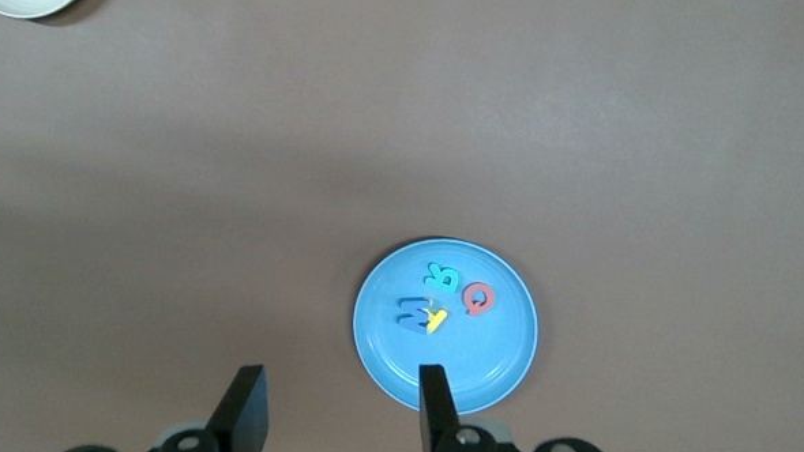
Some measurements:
sideways move to the blue plate seen at x=446, y=326 = Right 92 millimetres
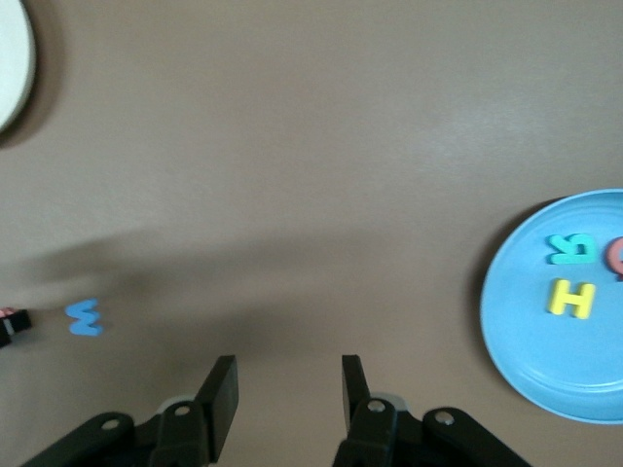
sideways move to the teal letter seen at x=567, y=249 = Right 230 millimetres
